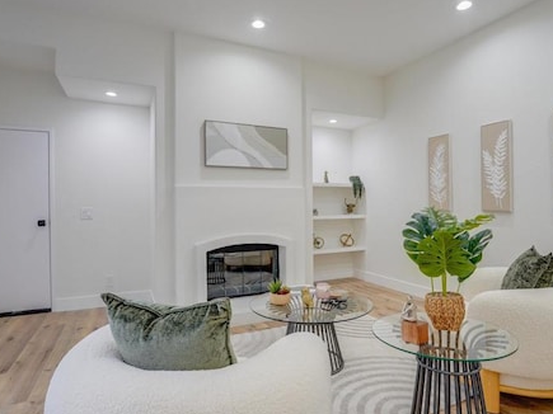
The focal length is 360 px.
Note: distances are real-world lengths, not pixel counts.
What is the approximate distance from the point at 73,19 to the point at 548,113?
4.46 m

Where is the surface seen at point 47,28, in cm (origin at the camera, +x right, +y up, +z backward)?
(-212, 167, -336)

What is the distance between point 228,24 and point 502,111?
286cm

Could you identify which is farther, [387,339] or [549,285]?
[549,285]

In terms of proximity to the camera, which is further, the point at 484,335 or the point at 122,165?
the point at 122,165

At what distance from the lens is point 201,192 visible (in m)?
3.78

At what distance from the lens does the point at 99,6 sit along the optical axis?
10.8ft

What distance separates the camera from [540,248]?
3.15 metres

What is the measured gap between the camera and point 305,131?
14.2 ft

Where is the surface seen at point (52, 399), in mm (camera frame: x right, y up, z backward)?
(-623, -537, -1015)

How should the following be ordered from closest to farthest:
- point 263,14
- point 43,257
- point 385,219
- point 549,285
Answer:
point 549,285
point 263,14
point 43,257
point 385,219

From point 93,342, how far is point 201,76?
3134 mm

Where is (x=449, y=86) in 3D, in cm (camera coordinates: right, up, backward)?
(198, 138, -400)

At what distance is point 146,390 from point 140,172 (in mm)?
3925

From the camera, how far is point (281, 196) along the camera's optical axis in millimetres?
4120

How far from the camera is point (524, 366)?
195 centimetres

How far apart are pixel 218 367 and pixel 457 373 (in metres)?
1.03

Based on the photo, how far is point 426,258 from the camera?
5.27 ft

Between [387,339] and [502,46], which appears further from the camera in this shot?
[502,46]

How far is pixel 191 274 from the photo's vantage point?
146 inches

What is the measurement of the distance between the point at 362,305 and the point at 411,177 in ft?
8.39

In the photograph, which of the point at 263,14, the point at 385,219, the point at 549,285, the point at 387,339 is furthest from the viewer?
the point at 385,219

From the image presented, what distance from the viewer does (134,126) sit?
4475 millimetres
